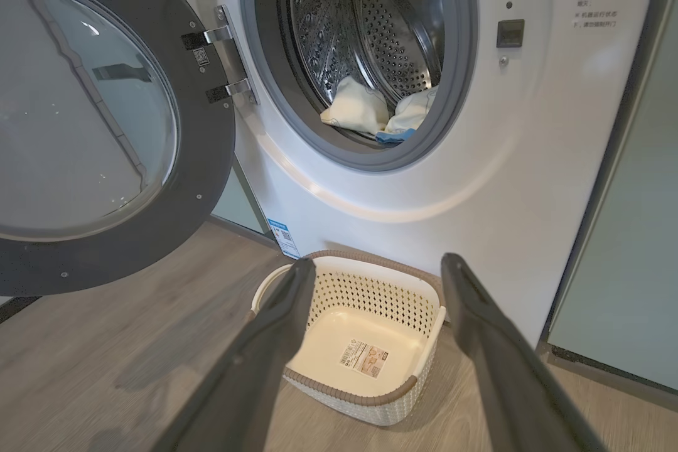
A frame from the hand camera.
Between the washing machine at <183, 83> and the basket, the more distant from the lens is the basket.
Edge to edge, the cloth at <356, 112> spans 95 millimetres.
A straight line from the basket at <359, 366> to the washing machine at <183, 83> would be 526 millimetres long.
